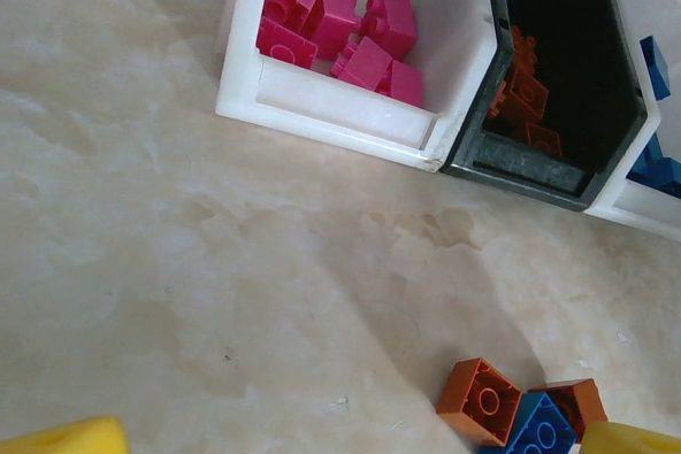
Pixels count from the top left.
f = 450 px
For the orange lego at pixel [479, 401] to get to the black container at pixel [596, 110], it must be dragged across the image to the right.
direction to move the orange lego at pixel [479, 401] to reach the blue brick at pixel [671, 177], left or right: right
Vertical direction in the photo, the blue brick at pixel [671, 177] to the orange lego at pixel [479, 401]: down.
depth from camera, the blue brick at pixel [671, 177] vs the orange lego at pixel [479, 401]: farther
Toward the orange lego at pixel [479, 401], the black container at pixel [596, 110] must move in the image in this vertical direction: down.
